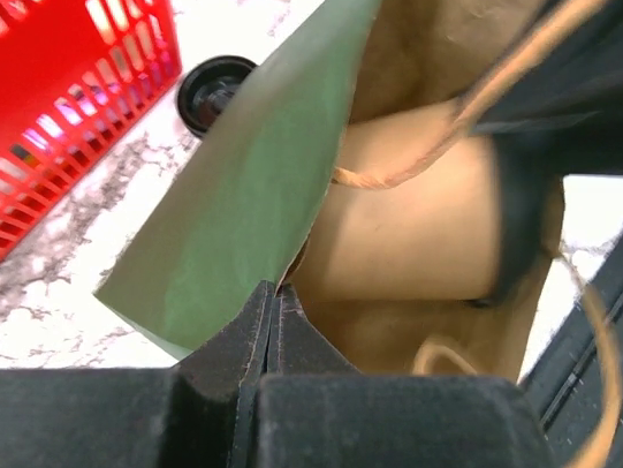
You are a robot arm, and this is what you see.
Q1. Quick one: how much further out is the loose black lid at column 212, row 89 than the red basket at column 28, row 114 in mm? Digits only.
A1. 128

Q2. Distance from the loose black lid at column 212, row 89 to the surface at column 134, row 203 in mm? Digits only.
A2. 136

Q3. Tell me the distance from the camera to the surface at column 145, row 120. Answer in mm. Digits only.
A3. 454

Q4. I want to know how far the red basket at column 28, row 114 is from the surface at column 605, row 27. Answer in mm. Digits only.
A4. 345

